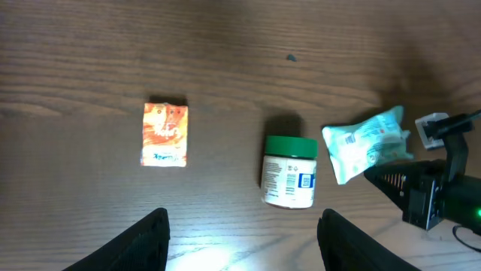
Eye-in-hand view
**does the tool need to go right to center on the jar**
yes

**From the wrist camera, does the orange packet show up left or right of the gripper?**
left

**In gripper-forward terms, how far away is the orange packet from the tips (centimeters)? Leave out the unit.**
18.3

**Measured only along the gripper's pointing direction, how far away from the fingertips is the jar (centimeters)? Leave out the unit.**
16.9

